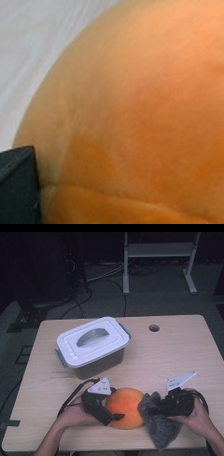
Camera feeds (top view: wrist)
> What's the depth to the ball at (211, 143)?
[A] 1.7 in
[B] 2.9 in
[B]
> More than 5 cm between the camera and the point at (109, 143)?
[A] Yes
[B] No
[A]
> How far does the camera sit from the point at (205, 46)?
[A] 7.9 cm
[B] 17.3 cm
[A]
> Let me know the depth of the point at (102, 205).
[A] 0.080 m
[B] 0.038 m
[A]
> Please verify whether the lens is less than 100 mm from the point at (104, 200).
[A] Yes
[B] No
[A]
